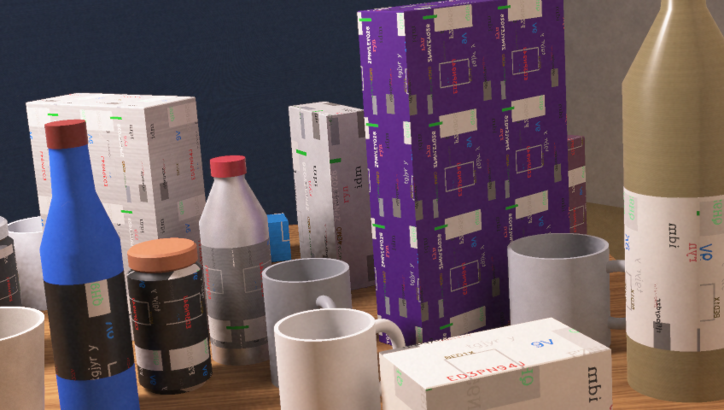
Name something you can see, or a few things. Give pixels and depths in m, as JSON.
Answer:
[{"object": "jar", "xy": [169, 316], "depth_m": 0.933}, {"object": "bottle", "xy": [84, 283], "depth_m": 0.869}, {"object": "box", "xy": [460, 155], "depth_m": 0.998}, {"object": "mug", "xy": [563, 283], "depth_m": 0.957}]

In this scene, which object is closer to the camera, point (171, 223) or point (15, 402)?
point (15, 402)

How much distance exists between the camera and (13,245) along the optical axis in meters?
1.023

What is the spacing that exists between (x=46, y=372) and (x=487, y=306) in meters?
0.390

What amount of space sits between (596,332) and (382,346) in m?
0.186

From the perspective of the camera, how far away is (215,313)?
100.6 centimetres

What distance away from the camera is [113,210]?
3.499 feet

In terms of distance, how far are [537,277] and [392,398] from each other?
0.223 metres

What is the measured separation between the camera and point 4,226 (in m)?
1.013

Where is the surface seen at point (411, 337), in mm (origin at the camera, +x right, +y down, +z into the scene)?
(43, 113, 1007)

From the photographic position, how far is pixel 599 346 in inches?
30.84

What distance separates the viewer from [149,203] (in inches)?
40.77

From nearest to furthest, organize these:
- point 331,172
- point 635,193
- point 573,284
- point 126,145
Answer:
point 635,193
point 573,284
point 126,145
point 331,172

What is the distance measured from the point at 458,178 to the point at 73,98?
37.9cm

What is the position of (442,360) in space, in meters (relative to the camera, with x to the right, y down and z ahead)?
(0.053, 0.102, 0.778)

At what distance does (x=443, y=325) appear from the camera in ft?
3.316

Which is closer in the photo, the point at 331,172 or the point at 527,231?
the point at 527,231

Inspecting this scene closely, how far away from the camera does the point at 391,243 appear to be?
1.003 meters
